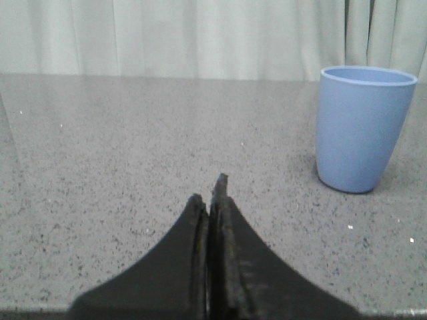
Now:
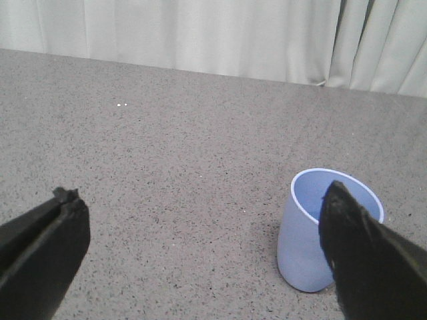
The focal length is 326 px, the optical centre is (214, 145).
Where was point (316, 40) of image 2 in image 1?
[327, 36]
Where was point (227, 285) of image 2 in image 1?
[269, 190]
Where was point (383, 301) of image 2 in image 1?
on the gripper
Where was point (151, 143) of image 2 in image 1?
[181, 115]
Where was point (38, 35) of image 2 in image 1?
[75, 58]
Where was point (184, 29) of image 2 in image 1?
[204, 40]
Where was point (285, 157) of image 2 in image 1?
[313, 119]
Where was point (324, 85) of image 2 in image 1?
hidden
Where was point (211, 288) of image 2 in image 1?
[252, 192]
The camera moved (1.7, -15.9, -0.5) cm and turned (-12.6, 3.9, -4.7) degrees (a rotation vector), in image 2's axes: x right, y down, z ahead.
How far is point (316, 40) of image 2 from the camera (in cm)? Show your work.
Same point in image 1: (327, 36)
Lens distortion: small
With the camera's turn undone = (327, 36) rotated by (12.6, -3.9, 4.7) degrees = (325, -38)
Shift in y = -38 - 40 = -78 px
Pixels from centre = -38 - 145 = -183 px
Depth = (focal length * move down - pixels from centre * move ahead) / shift = (326 * (-15.9) - (-183) * (-0.5)) / (-78) = (-5183.4 - 91.5) / (-78) = -5274.9 / (-78) = 67.6 cm
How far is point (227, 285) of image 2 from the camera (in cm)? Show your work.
Same point in image 1: (269, 190)
Lens distortion: small
With the camera's turn undone = (269, 190) rotated by (12.6, -3.9, 4.7) degrees = (245, 121)
Shift in y = 121 - 285 = -164 px
Pixels from centre = 121 - 145 = -24 px
Depth = (focal length * move down - pixels from centre * move ahead) / shift = (326 * (-15.9) - (-24) * (-0.5)) / (-164) = (-5183.4 - 12) / (-164) = -5195.4 / (-164) = 31.7 cm
